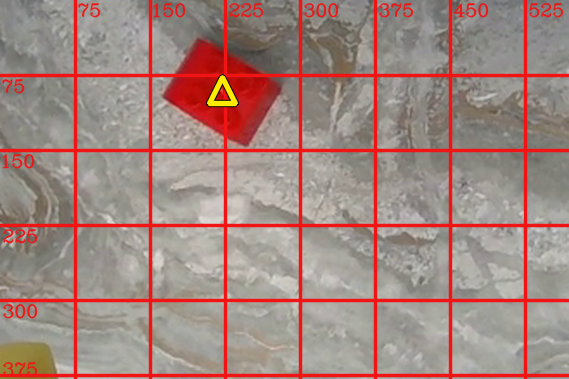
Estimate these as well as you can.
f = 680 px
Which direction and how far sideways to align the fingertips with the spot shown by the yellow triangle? left 0.040 meters
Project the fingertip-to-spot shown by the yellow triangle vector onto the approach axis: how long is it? about 0.199 meters
